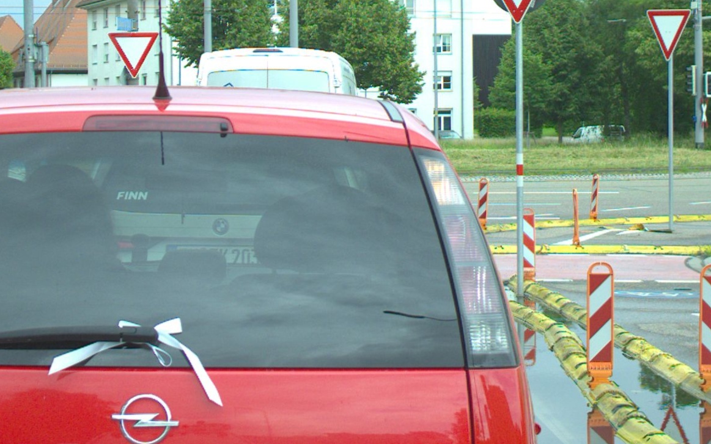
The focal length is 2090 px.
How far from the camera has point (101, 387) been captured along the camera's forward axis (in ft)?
13.0

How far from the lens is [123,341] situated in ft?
13.0

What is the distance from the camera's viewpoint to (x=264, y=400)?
12.8 ft

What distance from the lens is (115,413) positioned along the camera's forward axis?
391 cm

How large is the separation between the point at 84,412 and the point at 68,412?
3cm

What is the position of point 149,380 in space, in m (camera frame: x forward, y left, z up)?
(3.91, 0.38, -0.30)

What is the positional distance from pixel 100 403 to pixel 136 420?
0.25ft

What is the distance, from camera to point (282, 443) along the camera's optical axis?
3.95 meters

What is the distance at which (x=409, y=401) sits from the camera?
4.01m

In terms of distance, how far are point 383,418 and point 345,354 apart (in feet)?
0.48

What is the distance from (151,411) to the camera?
392 centimetres

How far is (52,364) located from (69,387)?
0.10 meters

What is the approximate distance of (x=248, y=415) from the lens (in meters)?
3.94

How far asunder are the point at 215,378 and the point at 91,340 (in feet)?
0.81

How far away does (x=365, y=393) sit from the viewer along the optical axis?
3.92 metres

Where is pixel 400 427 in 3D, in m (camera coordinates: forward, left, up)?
(3.99, -0.09, -0.39)

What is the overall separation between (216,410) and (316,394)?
0.63 feet

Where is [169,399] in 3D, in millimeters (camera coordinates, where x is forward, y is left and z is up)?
(3930, 350, -330)
